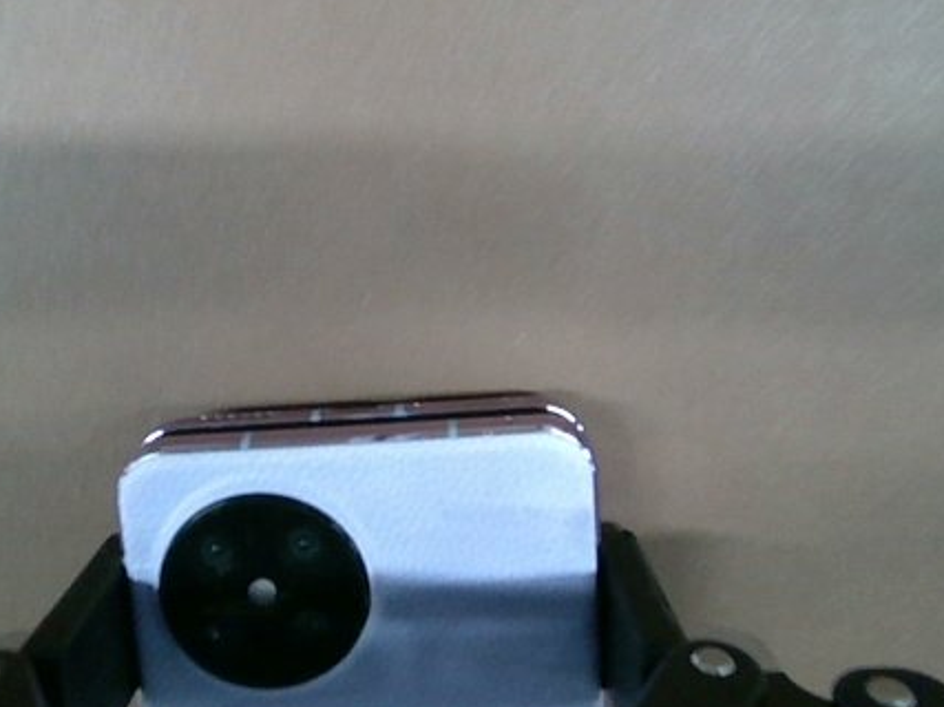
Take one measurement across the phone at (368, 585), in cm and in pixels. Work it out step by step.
Actual size ~ 7.1 cm
Edges: (133, 591), (595, 580)
Size in pixels = sqrt((595 - 133)**2 + (591 - 580)**2) = 462 px
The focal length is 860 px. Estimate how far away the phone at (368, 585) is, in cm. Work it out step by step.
Depth = focal length * actual size / size in pixels = 860 * 7.1 / 462 = 13.2 cm
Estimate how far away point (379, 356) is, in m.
0.144
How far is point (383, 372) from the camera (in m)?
0.145
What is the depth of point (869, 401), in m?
0.141
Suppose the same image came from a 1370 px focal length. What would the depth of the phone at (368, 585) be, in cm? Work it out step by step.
Depth = focal length * actual size / size in pixels = 1370 * 7.1 / 462 = 21.1 cm
